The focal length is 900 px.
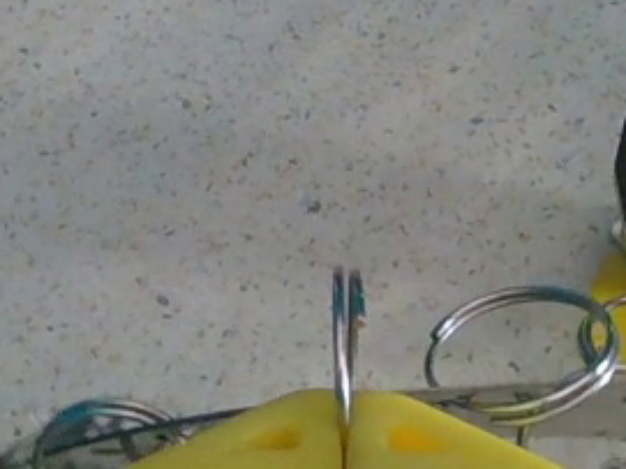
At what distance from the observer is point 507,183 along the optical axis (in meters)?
0.33

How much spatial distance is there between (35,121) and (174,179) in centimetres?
7.0

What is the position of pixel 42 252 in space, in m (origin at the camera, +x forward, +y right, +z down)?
(0.346, -0.102, 0.006)

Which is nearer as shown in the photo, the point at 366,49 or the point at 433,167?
the point at 433,167

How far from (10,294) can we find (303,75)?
14.1 centimetres

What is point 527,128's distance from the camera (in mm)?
341

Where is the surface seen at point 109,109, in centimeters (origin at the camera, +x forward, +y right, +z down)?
(37.2, -8.4, -5.2)

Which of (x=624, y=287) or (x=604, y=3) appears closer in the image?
(x=624, y=287)

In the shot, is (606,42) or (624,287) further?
(606,42)

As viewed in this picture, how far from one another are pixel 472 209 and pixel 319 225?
0.06 meters

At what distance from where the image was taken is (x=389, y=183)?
1.113 feet

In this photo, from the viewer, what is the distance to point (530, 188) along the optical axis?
0.33 metres

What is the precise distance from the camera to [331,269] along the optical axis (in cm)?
32.7

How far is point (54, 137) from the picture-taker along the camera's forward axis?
1.213ft

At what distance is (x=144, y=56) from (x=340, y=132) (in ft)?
0.32

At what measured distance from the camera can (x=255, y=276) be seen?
1.082 ft

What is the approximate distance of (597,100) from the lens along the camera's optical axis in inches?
13.51

